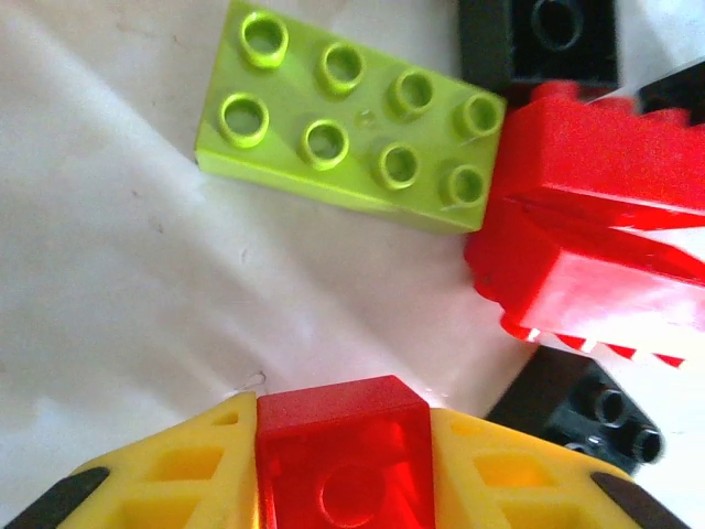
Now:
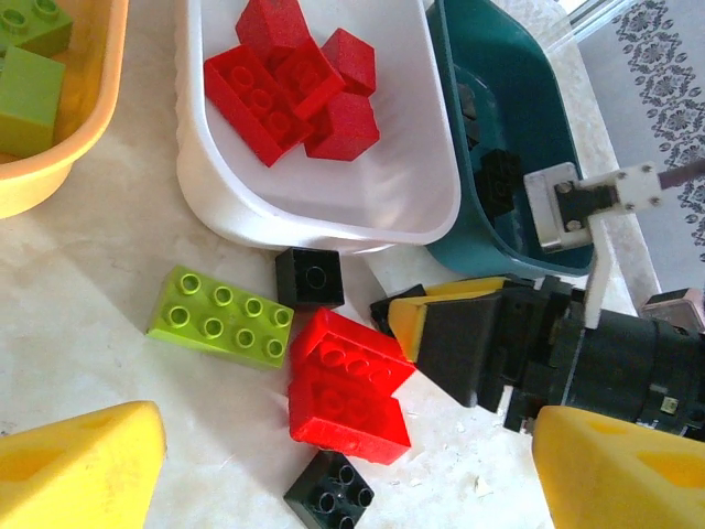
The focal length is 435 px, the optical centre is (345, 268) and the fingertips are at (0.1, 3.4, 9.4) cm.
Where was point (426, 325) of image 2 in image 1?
out of view
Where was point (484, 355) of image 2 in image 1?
out of view
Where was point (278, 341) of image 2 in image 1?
[472, 169]
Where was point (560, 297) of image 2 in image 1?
out of view
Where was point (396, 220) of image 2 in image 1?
out of view
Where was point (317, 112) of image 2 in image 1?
out of view
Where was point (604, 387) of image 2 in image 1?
out of view
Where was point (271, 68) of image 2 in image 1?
out of view
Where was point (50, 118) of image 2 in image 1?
out of view
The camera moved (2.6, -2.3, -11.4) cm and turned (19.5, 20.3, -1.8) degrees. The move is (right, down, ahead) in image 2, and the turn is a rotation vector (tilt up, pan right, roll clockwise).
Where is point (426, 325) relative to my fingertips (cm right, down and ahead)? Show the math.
In image 1: out of view, so can't triangulate
Depth by eye ≈ 22.4 cm
Right of the camera = (x - centre x) × depth / focal length = (426 - 345) × 22.4 / 435 = 4.2 cm
Down from the camera = (y - centre y) × depth / focal length = (325 - 268) × 22.4 / 435 = 2.9 cm
Offset = (right, down, depth) - fingertips = (4.2, 2.9, 22.4) - (0.1, 3.4, 9.4) = (4.1, -0.5, 13.0) cm
Is that point where the fingertips would close? no
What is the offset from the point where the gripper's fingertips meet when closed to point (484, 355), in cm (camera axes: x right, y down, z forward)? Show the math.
In image 1: out of view, so can't triangulate
Depth by eye ≈ 21.1 cm
Right of the camera = (x - centre x) × depth / focal length = (484 - 345) × 21.1 / 435 = 6.7 cm
Down from the camera = (y - centre y) × depth / focal length = (355 - 268) × 21.1 / 435 = 4.2 cm
Offset = (right, down, depth) - fingertips = (6.7, 4.2, 21.1) - (0.1, 3.4, 9.4) = (6.6, 0.8, 11.7) cm
Is that point where the fingertips would close? no
